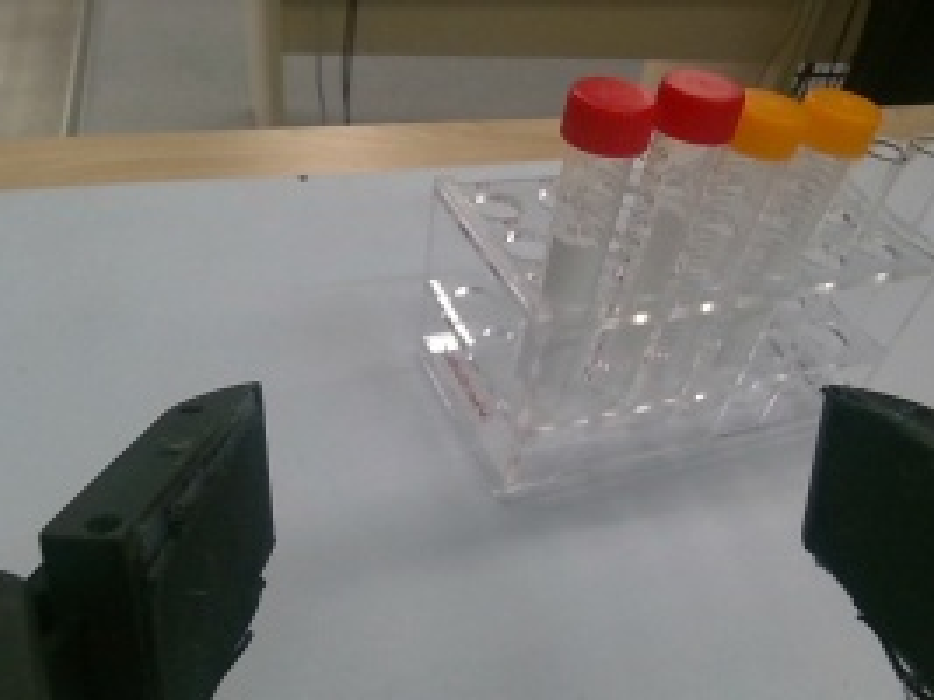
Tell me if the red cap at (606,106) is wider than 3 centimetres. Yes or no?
no
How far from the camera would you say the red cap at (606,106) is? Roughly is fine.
roughly 17 centimetres
